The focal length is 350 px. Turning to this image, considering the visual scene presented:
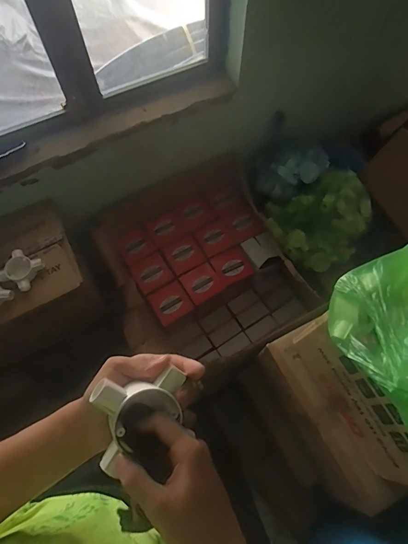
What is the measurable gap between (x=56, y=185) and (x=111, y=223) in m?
0.230

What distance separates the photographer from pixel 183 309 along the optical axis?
1.143 metres

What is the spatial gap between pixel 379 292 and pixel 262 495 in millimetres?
1055

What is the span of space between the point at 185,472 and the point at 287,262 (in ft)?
2.705

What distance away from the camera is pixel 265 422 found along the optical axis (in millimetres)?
1131

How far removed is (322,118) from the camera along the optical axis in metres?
1.052

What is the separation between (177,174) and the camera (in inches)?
45.54

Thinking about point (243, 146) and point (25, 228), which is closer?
point (25, 228)

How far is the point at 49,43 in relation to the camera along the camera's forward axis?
75.3cm

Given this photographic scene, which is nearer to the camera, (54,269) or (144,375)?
(144,375)

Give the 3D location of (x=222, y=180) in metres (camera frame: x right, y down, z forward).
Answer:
(0.065, -0.319, 1.211)

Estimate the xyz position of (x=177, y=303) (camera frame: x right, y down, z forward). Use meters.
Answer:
(-0.086, 0.106, 1.150)

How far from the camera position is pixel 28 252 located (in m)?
0.897

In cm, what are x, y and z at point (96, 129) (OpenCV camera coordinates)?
(-28.5, -37.9, 92.2)

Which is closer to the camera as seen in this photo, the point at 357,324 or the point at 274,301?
the point at 357,324

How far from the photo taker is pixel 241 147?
1.137 meters

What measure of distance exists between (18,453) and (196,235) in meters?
0.970

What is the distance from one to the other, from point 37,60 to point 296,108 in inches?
73.70

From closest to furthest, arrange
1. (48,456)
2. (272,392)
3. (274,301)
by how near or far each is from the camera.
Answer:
(48,456)
(272,392)
(274,301)

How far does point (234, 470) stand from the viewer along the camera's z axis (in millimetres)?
1194

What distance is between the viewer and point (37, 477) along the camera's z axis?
0.326 meters

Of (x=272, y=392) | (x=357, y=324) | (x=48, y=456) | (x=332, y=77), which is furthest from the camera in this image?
(x=272, y=392)

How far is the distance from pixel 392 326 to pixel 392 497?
20.72 inches
